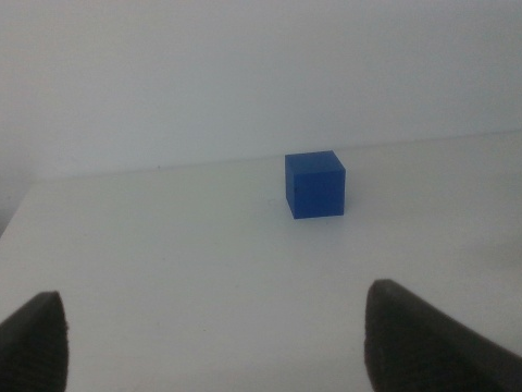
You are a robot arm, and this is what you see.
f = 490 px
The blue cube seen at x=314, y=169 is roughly six centimetres across.
